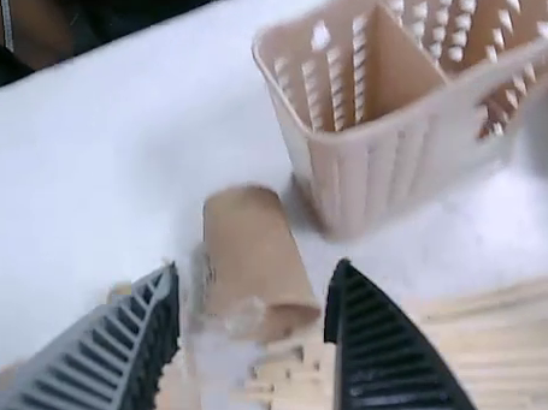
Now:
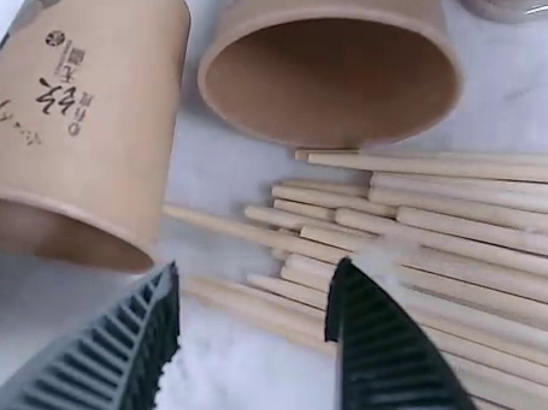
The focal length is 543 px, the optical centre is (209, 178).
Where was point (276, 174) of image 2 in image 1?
[254, 359]
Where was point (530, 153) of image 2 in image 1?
hidden
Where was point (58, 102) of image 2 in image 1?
hidden
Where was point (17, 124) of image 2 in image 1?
hidden
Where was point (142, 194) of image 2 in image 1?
[191, 399]
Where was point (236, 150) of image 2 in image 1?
[230, 350]
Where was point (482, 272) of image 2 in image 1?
hidden
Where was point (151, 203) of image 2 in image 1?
[196, 401]
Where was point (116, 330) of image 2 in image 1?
on the gripper
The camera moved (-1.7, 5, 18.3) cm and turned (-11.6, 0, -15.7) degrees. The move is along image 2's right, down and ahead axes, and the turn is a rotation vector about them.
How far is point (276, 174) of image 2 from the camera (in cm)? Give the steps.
In image 1: (254, 359)
Lens distortion: small
Without the rotation = (254, 359) rotated by (11.6, 0, 15.7) degrees = (218, 249)
Disparity in y = 249 - 174 = 75 px
Pixels from centre = 249 - 178 = 71 px
Depth = (focal length × move down - pixels from centre × move ahead) / disparity = (543 × 5 - 71 × 18.3) / 75 = (2715 - 1299.3) / 75 = 1415.7 / 75 = 18.9 cm
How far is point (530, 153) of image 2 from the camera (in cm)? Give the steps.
In image 1: hidden, so can't triangulate
Depth ≈ 18.2 cm
